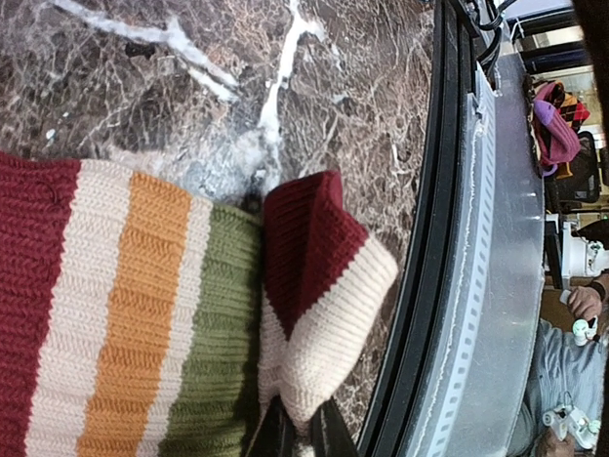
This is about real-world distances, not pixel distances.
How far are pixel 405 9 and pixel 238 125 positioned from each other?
0.163m

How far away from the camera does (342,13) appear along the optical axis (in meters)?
0.133

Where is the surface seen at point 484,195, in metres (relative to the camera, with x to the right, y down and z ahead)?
(0.144, -0.026, 0.241)

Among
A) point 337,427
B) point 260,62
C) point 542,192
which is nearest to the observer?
point 337,427

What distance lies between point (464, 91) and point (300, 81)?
0.189m

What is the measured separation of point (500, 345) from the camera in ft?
0.939

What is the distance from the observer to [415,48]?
0.597ft

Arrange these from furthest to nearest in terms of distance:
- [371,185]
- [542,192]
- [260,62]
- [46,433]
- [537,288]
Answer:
[542,192] > [537,288] > [371,185] > [260,62] > [46,433]

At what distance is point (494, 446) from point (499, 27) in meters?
0.534

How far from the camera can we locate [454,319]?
19.0 centimetres

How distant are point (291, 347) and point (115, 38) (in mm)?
93

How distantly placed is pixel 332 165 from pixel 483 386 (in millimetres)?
263

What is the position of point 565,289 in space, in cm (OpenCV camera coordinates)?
(71.8, 16.5, 71.8)

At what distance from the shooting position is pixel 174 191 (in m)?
0.071

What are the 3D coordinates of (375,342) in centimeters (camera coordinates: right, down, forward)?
(3.2, 5.0, 14.1)

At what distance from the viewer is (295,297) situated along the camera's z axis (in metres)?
0.085

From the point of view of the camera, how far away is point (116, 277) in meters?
0.060

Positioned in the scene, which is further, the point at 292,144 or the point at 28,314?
the point at 292,144

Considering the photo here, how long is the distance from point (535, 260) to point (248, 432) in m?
0.512

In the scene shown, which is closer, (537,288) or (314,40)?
(314,40)

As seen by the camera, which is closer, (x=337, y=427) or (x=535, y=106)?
(x=337, y=427)

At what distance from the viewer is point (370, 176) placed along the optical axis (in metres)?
0.140

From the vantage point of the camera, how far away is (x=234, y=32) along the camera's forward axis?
0.095 meters
